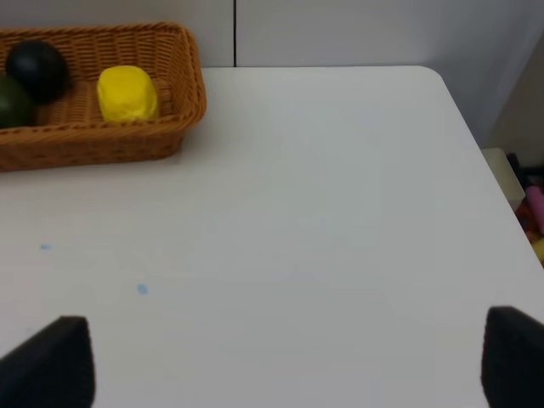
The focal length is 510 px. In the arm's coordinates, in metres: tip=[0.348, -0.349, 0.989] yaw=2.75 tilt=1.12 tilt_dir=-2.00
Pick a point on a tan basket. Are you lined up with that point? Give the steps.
Tan basket: pixel (70, 135)
Going straight down, the gripper lands: below the picture
Offset right in the picture ≈ -0.169 m
Offset up in the picture ≈ 0.304 m
Picture right, in the arm's axes = (cos(yaw), sin(yaw)) = (cos(2.75), sin(2.75)) = (-0.924, 0.382)
Picture up, in the arm's axes = (-sin(yaw), cos(yaw)) = (-0.382, -0.924)
Move = offset right × picture right + offset up × picture up = -0.169 × (-0.924, 0.382) + 0.304 × (-0.382, -0.924) = (0.040, -0.345) m
Goal = tip + move = (0.348, -0.349) + (0.040, -0.345) = (0.388, -0.694) m
Length of the move = √(0.040² + (-0.345)²) = 0.347 m
Lined up (within 0.02 m)? 0.347 ≥ 0.02, so no
